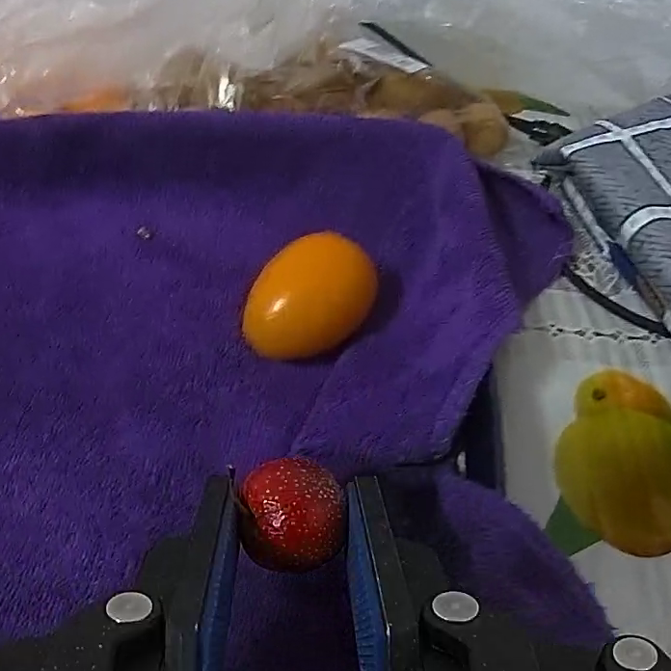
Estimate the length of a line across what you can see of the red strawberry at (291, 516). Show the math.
Real span ≈ 2.3 cm
Opposite edges: (291, 458), (291, 573)
Span in pixels = 573 − 458 = 115 px
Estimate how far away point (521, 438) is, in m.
0.158
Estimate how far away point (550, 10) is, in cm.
17.9
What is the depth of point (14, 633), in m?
0.119
